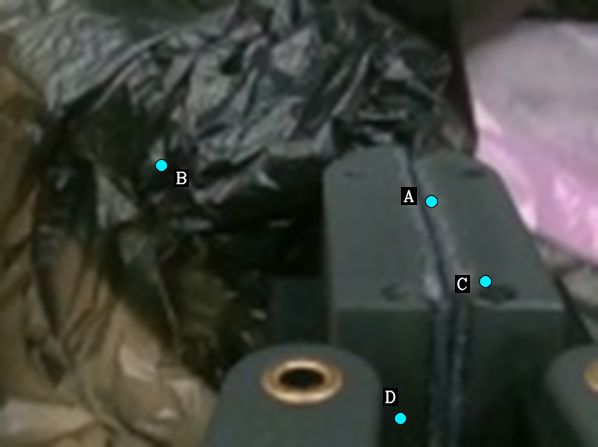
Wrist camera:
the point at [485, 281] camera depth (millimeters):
87
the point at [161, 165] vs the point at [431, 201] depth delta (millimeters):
52
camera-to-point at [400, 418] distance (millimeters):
85
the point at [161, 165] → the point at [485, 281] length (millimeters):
86
